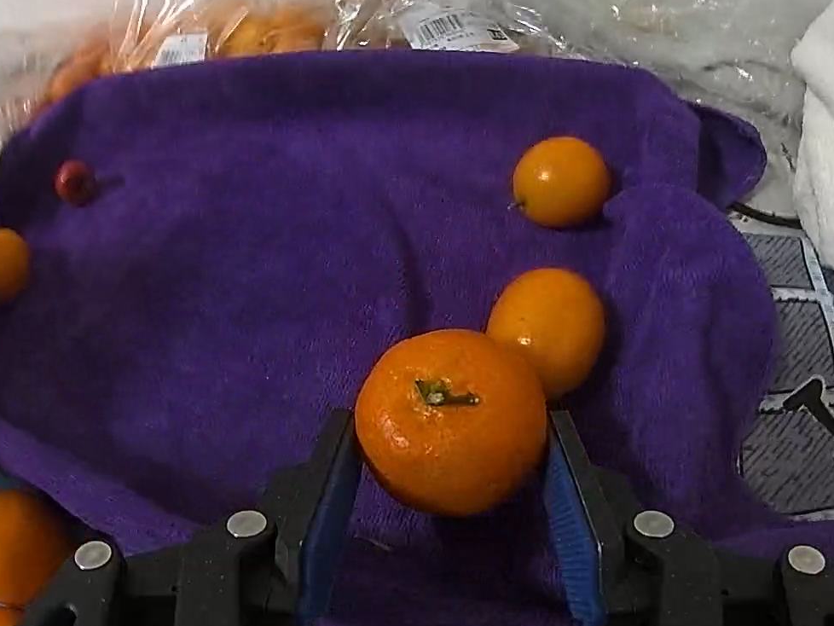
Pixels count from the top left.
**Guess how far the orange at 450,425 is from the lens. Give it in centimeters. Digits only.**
9.9

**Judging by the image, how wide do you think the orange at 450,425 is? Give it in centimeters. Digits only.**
3.9

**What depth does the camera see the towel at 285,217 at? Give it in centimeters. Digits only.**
20.1

